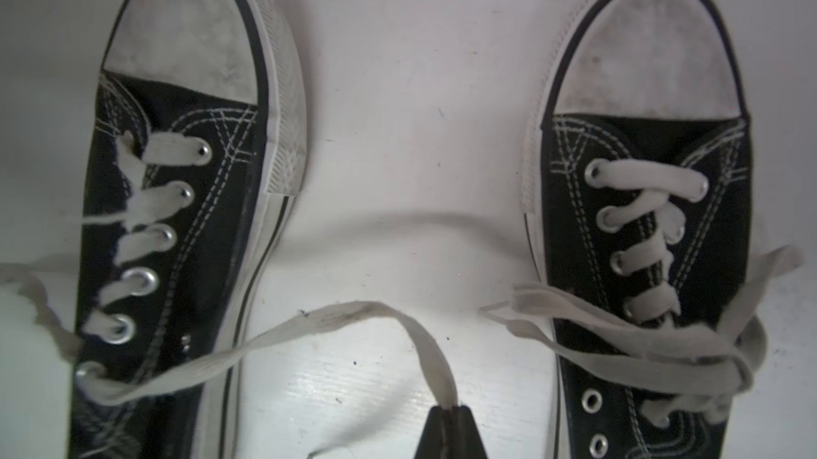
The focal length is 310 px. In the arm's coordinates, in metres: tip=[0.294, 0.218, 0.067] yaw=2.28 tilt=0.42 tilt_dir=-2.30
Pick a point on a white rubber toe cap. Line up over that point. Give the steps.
White rubber toe cap: pixel (188, 42)
Going straight down, the gripper lands at: (451, 347)
Gap right in the picture ≈ -0.096 m
Gap up in the picture ≈ 0.120 m
Picture right, in the arm's axes = (cos(yaw), sin(yaw)) = (cos(2.28), sin(2.28)) = (-0.651, 0.759)
Picture up, in the arm's axes = (-sin(yaw), cos(yaw)) = (-0.759, -0.651)
Move = gap right · picture right + gap up · picture up = -0.096 · (-0.651, 0.759) + 0.120 · (-0.759, -0.651) = (-0.029, -0.151) m
New position = tip + move = (0.294, 0.218) + (-0.029, -0.151) = (0.265, 0.067) m
Length of the move = √((-0.029)² + (-0.151)²) = 0.154 m
Lined up before moving (within 0.02 m)? 0.154 ≥ 0.02, so no
